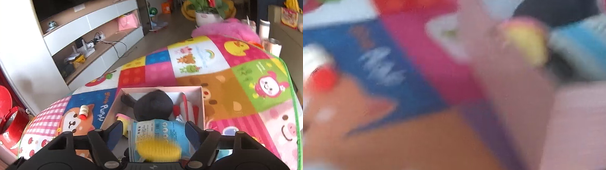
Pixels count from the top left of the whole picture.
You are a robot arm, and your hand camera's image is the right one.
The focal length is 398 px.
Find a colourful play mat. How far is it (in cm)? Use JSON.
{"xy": [397, 165], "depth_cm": 25.0}
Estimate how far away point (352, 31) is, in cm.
41.2
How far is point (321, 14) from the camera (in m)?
0.436
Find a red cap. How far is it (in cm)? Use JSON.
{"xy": [322, 78], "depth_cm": 31.0}
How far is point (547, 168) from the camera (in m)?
0.227
